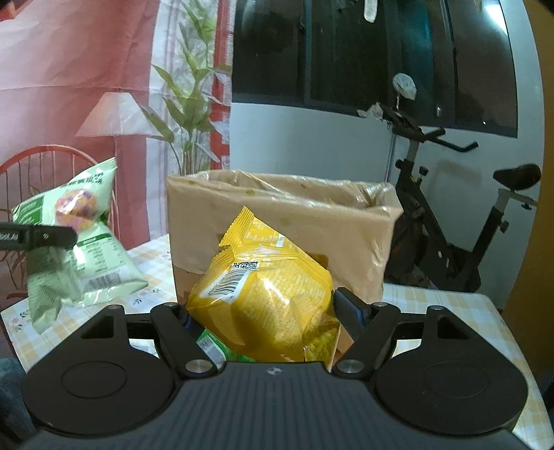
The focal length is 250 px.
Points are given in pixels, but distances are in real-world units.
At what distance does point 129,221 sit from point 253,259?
67.3 centimetres

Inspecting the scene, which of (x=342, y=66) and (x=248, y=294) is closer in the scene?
(x=248, y=294)

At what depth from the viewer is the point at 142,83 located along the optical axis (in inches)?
22.60

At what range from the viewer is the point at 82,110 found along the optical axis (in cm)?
44.6

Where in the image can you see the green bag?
(80, 222)

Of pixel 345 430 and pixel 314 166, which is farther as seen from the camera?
pixel 314 166

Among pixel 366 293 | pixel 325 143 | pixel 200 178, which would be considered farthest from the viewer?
pixel 325 143

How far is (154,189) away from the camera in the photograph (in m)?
0.72

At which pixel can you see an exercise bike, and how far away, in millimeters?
(426,217), 1152 millimeters

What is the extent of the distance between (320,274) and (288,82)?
1.57 m

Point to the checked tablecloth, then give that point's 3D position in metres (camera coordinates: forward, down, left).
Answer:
(474, 312), at (0.391, 0.172, -0.411)

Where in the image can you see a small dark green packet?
(211, 344)

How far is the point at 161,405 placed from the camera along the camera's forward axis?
0.131 ft

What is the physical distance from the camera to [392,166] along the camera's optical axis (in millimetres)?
1623

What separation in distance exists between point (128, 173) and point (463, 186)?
153.7cm

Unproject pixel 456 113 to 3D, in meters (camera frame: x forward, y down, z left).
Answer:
(1.192, -0.718, -1.137)

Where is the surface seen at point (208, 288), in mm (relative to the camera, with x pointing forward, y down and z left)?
(111, 27, 29)

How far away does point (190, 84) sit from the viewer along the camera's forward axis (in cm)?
72.7

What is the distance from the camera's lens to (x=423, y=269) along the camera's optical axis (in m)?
1.21

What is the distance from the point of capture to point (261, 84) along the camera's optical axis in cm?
135.2

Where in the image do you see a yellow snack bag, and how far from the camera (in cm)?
[267,277], 11.5 cm

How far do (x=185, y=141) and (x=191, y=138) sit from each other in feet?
0.10
